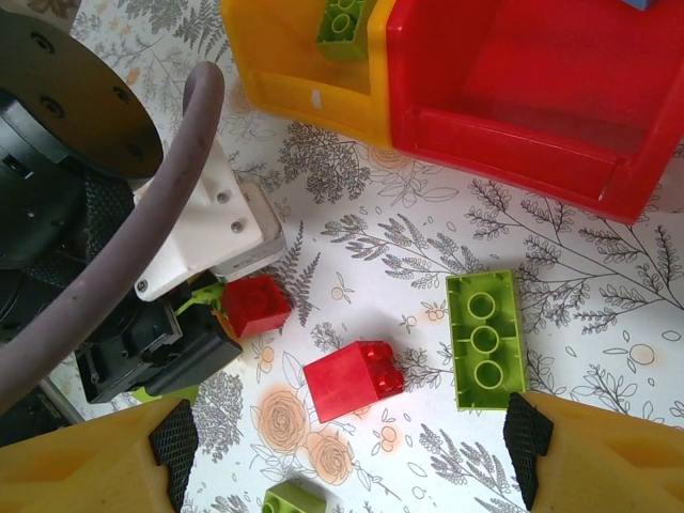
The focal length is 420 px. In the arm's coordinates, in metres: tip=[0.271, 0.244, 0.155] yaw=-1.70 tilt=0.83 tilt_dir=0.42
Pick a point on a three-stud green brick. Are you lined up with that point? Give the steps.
Three-stud green brick: pixel (481, 338)
Spot straight below the gripper: (476, 384)
Offset right in the image ≈ 0.004 m
Offset up in the image ≈ 0.022 m
Image right, in the arm's axes = (cos(yaw), sin(yaw)) = (cos(-1.70), sin(-1.70)) = (-0.129, -0.992)
Image up, in the arm's axes = (-sin(yaw), cos(yaw)) = (0.992, -0.129)
Move = offset right · image right + offset up · image up = 0.004 · (-0.129, -0.992) + 0.022 · (0.992, -0.129) = (0.021, -0.007) m
Target = tip + move = (0.271, 0.244) + (0.021, -0.007) = (0.292, 0.237) m
Distance to move = √(0.021² + (-0.007)²) = 0.022 m
Lined up (within 0.02 m)? 0.022 ≥ 0.02, so no
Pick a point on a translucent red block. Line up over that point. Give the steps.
Translucent red block: pixel (354, 382)
Spot straight below the gripper: (476, 384)
Offset right in the image ≈ -0.059 m
Offset up in the image ≈ 0.001 m
Image right, in the arm's axes = (cos(yaw), sin(yaw)) = (cos(-1.70), sin(-1.70)) = (-0.129, -0.992)
Image up, in the arm's axes = (-sin(yaw), cos(yaw)) = (0.992, -0.129)
Move = offset right · image right + offset up · image up = -0.059 · (-0.129, -0.992) + 0.001 · (0.992, -0.129) = (0.009, 0.058) m
Target = tip + move = (0.271, 0.244) + (0.009, 0.058) = (0.280, 0.302) m
Distance to move = √(0.009² + 0.058²) = 0.059 m
Lined up to begin with (within 0.02 m)? 0.059 ≥ 0.02, so no
